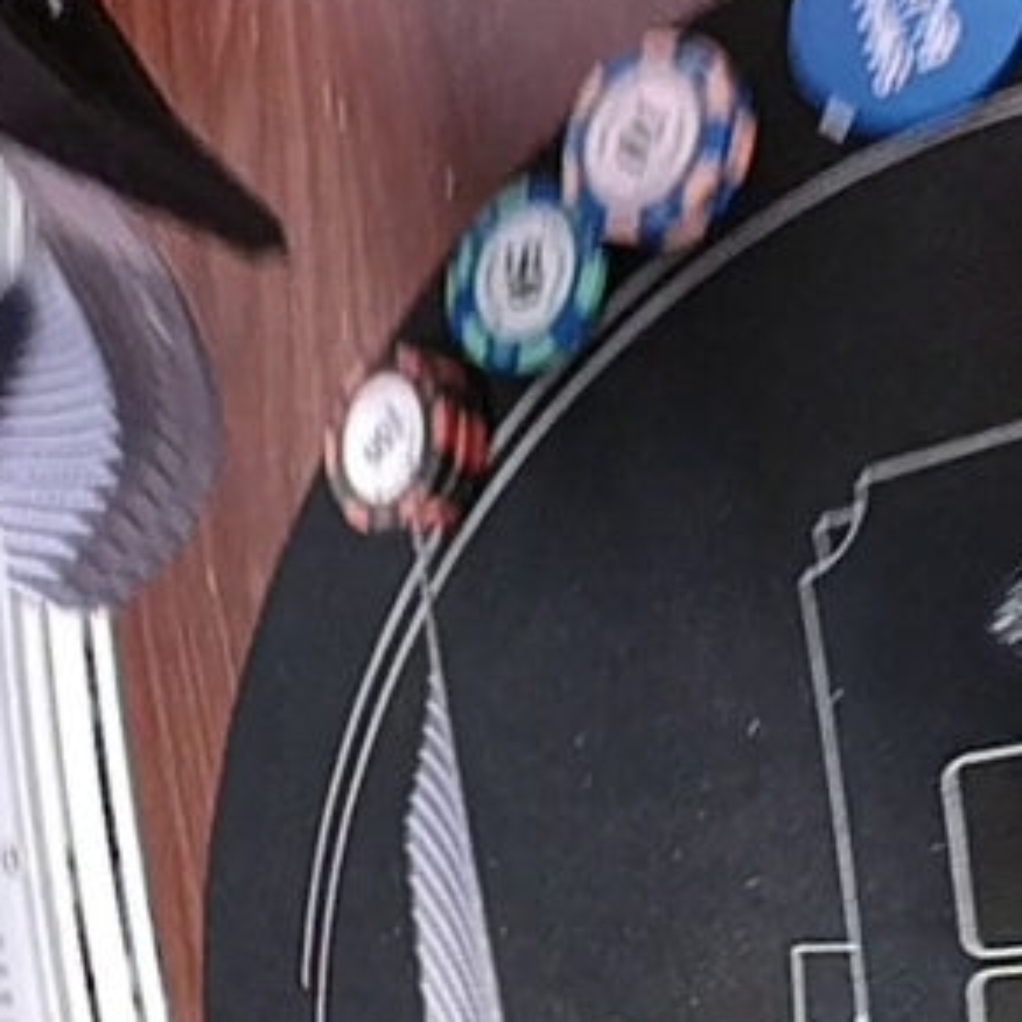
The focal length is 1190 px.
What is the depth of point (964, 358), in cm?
18.6
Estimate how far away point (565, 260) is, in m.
0.239
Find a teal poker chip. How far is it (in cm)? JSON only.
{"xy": [530, 253], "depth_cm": 24.5}
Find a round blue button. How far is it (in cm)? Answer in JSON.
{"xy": [911, 8], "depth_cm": 19.4}
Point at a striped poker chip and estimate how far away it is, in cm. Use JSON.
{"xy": [663, 131], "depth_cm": 22.1}
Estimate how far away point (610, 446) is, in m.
0.234
